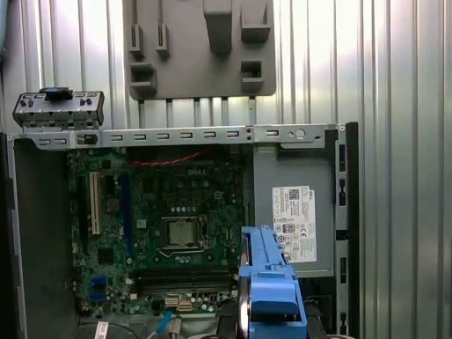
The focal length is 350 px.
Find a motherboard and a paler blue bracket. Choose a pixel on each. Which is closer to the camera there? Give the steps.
Motherboard: at (157, 217), depth ≈ 48.6 cm
Paler blue bracket: at (276, 320), depth ≈ 13.1 cm
Compare the depths: 13.1 < 48.6
Closer: paler blue bracket
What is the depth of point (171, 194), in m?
0.485
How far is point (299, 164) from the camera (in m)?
0.348
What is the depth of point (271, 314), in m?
0.131
